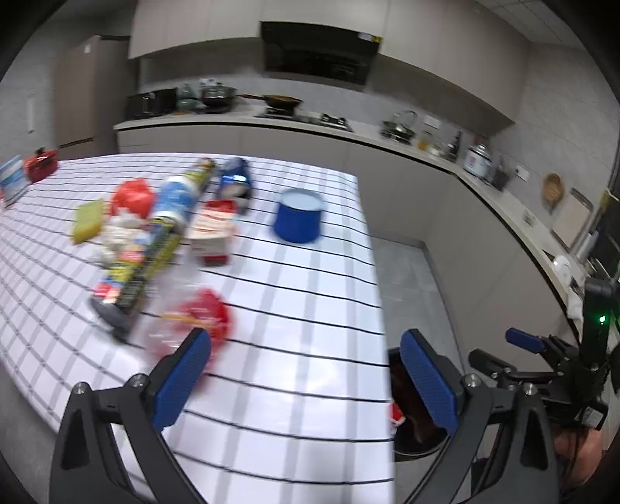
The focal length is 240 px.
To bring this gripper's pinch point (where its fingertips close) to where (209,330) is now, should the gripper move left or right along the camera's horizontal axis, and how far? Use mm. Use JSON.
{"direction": "left", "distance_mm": 68}

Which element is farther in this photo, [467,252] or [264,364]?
[467,252]

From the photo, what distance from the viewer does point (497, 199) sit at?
1.107 m

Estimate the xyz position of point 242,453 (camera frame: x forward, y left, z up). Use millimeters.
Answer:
(128, 43, -136)

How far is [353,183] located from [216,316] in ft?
1.534

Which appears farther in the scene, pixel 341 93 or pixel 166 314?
pixel 341 93

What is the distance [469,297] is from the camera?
3.883ft

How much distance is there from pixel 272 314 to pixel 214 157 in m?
0.499

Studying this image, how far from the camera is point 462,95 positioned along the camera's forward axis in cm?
135.8

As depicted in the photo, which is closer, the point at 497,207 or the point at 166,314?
the point at 166,314

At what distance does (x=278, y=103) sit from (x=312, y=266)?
1715mm

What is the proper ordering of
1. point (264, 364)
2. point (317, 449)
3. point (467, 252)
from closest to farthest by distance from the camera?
point (317, 449) → point (264, 364) → point (467, 252)

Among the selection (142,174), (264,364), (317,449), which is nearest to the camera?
(317,449)

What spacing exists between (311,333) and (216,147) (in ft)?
5.749

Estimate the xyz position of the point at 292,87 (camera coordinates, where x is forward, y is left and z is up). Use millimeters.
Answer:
(1627, 85, 1513)

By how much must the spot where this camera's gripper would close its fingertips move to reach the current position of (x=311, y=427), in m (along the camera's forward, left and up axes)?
(0.022, -0.007, -0.091)

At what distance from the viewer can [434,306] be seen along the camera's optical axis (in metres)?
1.463

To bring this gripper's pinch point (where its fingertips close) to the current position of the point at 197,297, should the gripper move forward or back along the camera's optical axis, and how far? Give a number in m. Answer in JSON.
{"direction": "forward", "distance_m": 0.045}

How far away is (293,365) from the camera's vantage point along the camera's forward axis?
0.629 feet

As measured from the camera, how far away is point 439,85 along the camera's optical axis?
4.478 ft

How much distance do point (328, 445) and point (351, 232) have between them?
299mm

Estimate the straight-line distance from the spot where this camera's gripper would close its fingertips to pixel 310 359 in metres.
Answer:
0.085

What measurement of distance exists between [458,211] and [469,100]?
3.945 ft

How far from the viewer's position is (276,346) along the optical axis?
0.203 meters

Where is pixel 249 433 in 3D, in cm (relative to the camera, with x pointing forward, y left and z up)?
(14.1, 3.9, -12.5)

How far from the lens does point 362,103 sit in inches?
65.15

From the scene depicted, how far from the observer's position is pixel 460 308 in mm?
1264
